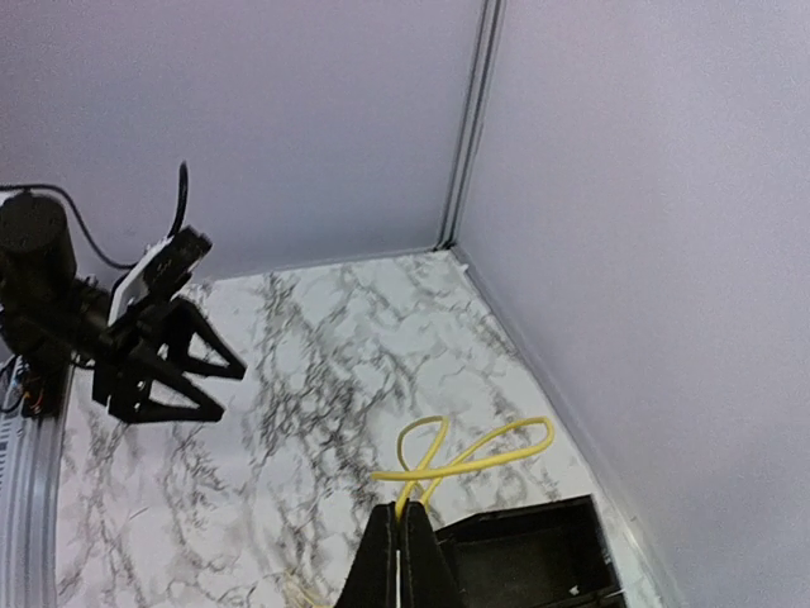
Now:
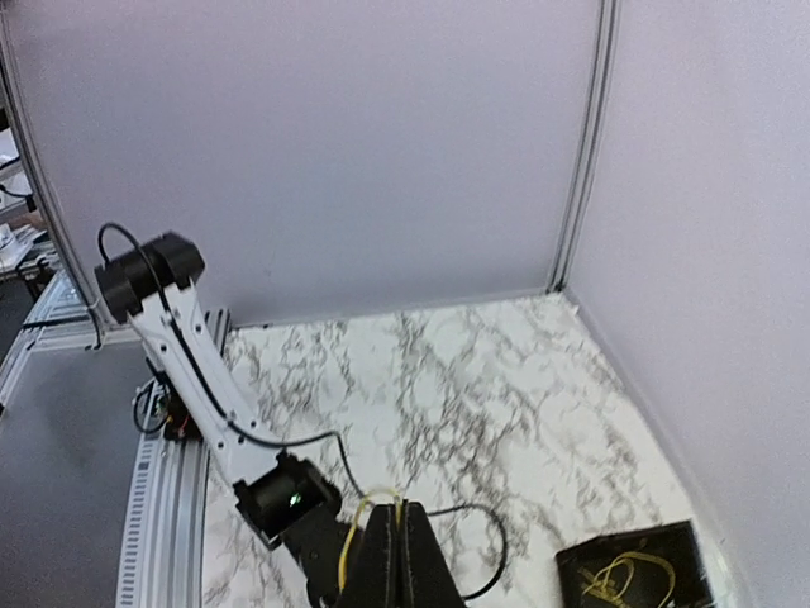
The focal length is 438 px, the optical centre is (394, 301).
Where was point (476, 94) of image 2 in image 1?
[350, 33]
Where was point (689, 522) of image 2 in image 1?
[589, 497]
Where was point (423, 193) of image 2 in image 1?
[291, 141]
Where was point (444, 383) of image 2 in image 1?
[310, 346]
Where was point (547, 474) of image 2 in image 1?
[423, 447]
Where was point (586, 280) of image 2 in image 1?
[476, 236]
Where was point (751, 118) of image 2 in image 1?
[653, 46]
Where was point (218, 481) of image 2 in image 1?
[70, 460]
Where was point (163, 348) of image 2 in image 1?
moved
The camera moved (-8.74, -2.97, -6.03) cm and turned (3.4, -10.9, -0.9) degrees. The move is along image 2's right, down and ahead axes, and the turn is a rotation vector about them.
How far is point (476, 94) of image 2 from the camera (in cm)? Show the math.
Same point in image 1: (350, 33)
Lens distortion: too large to triangulate
Estimated depth ≈ 68.3 cm
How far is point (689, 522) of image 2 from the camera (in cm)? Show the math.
Same point in image 1: (589, 497)
Lens distortion: too large to triangulate
Estimated depth ≈ 41.7 cm
